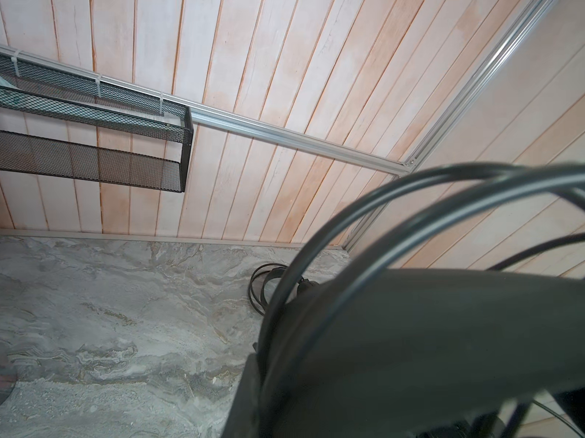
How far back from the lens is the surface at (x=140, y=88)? roughly 18.0 in
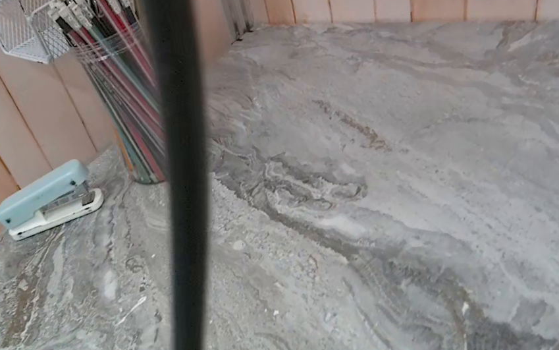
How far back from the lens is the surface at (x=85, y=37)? roughly 14.1 in
